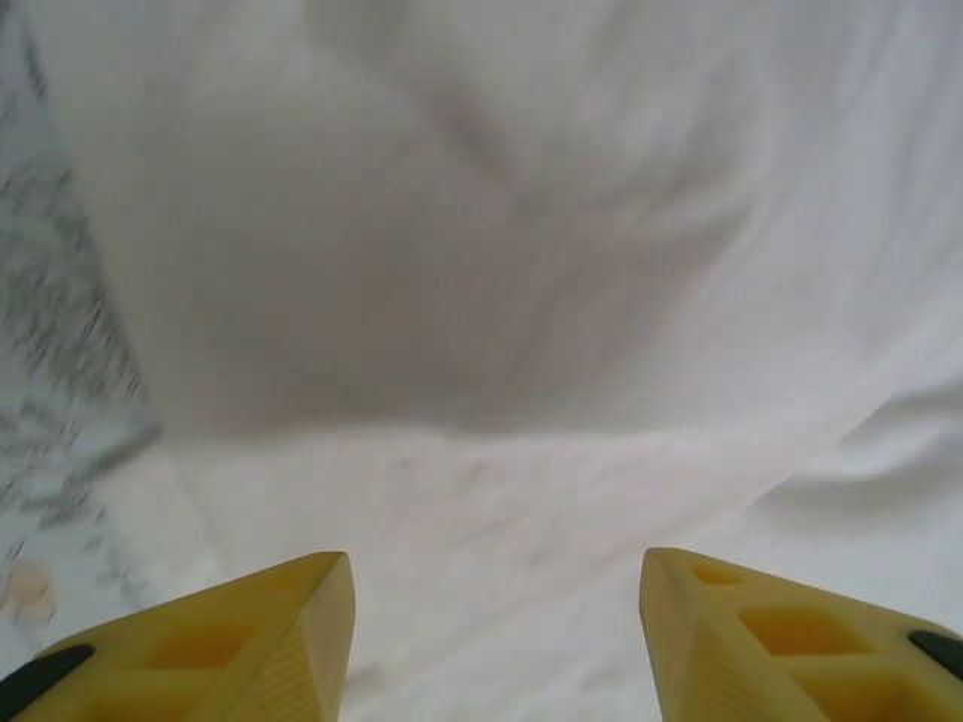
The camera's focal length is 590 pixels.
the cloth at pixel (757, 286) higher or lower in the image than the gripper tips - Higher.
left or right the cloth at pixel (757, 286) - Right.
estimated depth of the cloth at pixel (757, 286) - 16.5 cm.
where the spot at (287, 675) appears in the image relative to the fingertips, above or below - Below.
